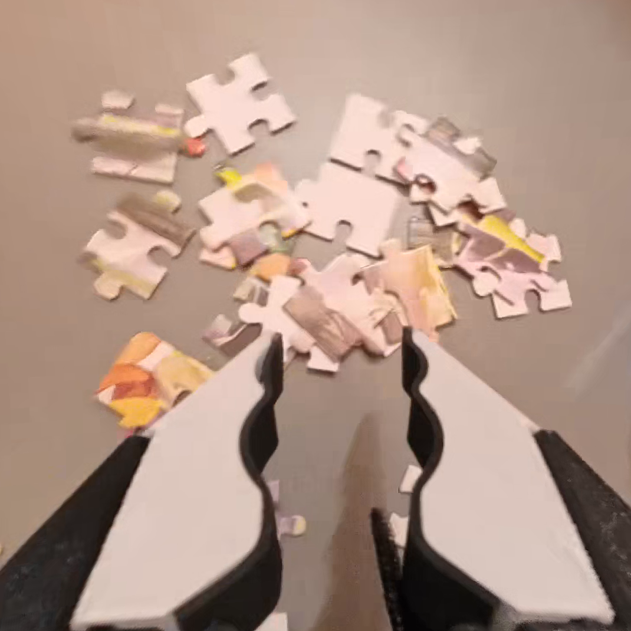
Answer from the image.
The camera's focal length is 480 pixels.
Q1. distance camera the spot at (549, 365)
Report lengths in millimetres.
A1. 194 millimetres

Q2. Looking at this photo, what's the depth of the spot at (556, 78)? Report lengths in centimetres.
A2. 22.6 centimetres

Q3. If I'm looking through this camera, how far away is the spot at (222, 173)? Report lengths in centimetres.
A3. 20.7 centimetres

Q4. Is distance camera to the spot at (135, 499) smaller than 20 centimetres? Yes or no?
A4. Yes

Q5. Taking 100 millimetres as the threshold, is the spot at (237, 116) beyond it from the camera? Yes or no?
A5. Yes

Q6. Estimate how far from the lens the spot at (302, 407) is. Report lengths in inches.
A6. 7.3 inches

